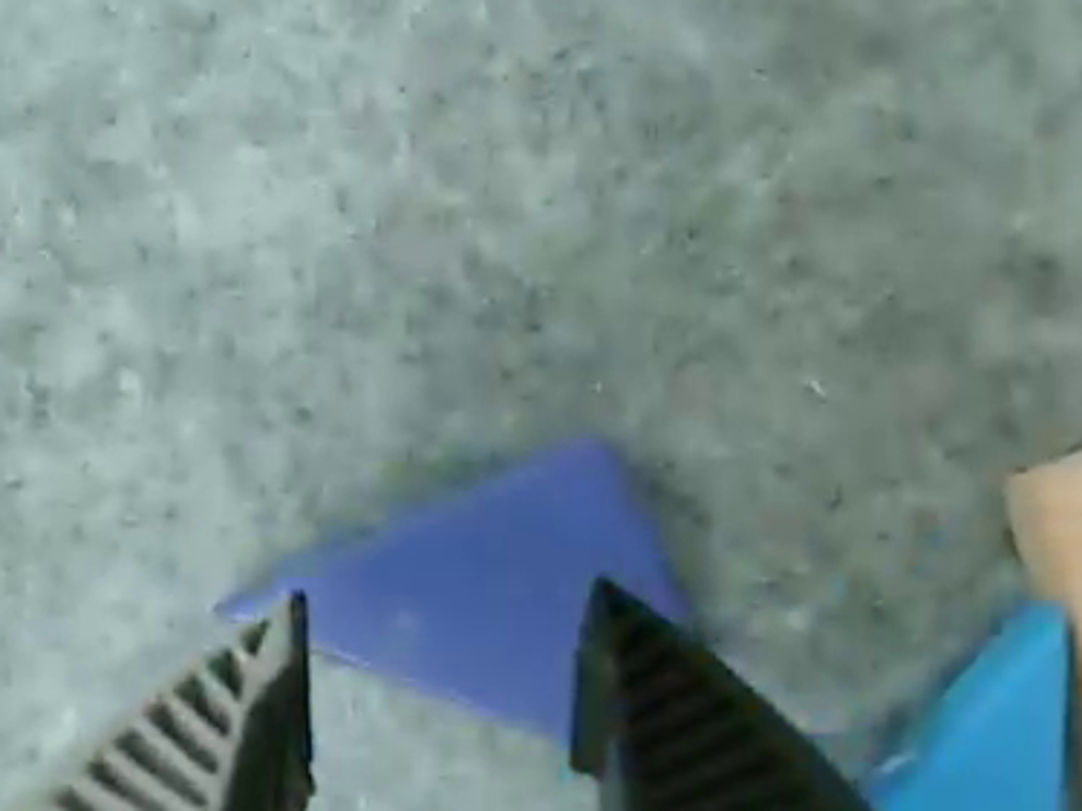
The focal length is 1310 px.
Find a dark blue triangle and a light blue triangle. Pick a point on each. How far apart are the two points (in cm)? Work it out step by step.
Dark blue triangle: at (457, 604), depth ≈ 14.3 cm
Light blue triangle: at (970, 800), depth ≈ 13.9 cm
Difference across the image ≈ 5.8 cm
Depth difference = 14.3 − 13.9 = 0.4 cm
Straight-line distance = √(difference across the image² + depth difference²) = √(5.8² + 0.4²) = 5.8 cm
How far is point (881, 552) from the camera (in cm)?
15.2
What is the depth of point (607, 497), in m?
0.143
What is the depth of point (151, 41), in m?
0.144
